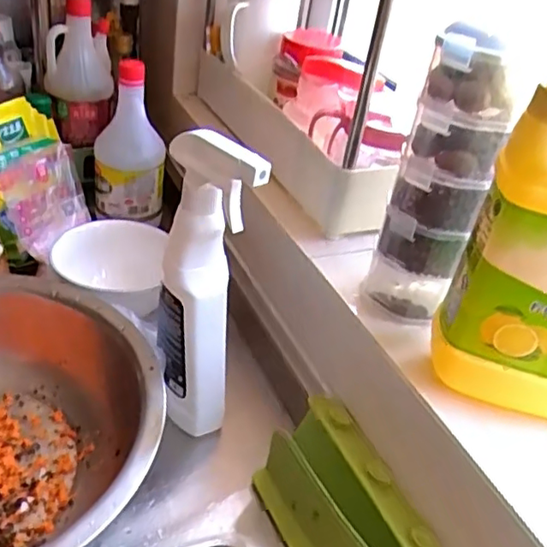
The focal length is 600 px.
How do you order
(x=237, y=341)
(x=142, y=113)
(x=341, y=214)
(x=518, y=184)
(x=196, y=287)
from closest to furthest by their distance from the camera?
(x=518, y=184), (x=196, y=287), (x=341, y=214), (x=142, y=113), (x=237, y=341)

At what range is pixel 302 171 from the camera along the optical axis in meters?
0.62

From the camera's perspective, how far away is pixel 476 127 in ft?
1.33

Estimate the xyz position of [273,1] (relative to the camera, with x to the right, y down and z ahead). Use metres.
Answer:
(-0.002, -0.326, 0.744)

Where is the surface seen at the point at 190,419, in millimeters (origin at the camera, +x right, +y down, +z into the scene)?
(-74, 130, 527)

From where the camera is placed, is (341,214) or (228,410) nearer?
(341,214)

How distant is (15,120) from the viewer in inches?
26.99

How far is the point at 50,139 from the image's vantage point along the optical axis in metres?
0.71

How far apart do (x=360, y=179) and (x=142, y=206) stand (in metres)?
0.31

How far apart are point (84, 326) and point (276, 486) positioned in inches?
8.44

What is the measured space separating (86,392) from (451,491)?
0.43 meters

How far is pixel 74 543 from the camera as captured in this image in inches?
13.35

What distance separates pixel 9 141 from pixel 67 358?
12.31 inches

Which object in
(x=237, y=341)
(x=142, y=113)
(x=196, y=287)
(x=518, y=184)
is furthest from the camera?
(x=237, y=341)

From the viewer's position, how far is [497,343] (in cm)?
39.5

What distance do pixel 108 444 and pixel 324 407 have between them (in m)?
0.18

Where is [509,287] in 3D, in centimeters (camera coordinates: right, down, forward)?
(13.9, 0.9, 37.4)

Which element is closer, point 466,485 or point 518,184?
point 518,184

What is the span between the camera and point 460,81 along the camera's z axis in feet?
1.34

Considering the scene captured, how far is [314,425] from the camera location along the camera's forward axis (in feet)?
1.69

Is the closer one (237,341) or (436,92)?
(436,92)

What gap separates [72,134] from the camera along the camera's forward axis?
29.99 inches

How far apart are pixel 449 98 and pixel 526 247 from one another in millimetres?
116
